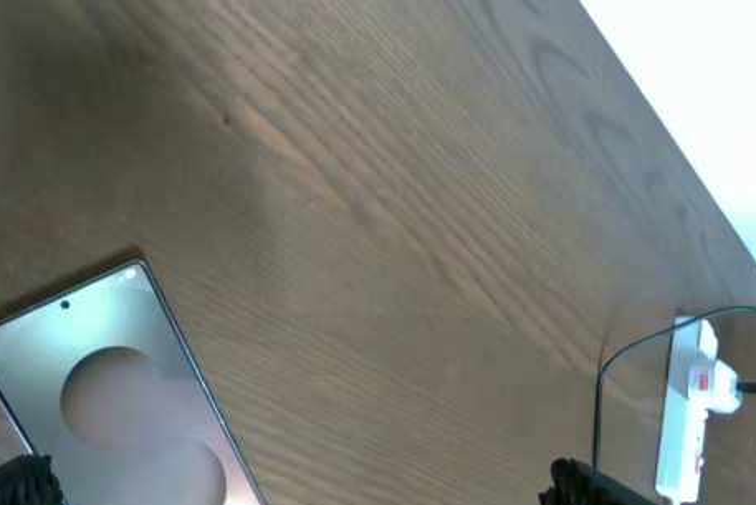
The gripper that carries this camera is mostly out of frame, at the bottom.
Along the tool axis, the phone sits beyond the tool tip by 12.4 centimetres.
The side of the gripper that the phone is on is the left.
